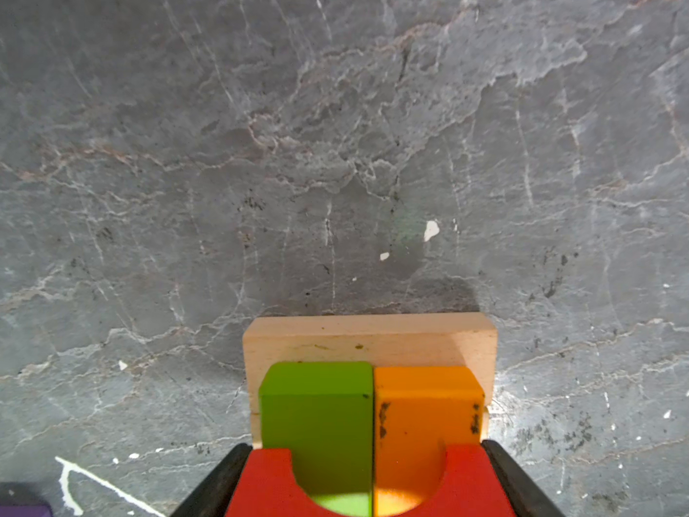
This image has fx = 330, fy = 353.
Query: Suppose someone exchanges the positions of the orange block at (x=426, y=406) and the green block at (x=313, y=406); where would the green block at (x=313, y=406) sit relative to the orange block at (x=426, y=406) in the photo, right or left?
Result: Right.
Query: If a person has spotted the orange block at (x=426, y=406), is looking leftward in the picture the right advice for finding the green block at (x=313, y=406)?
Result: Yes.
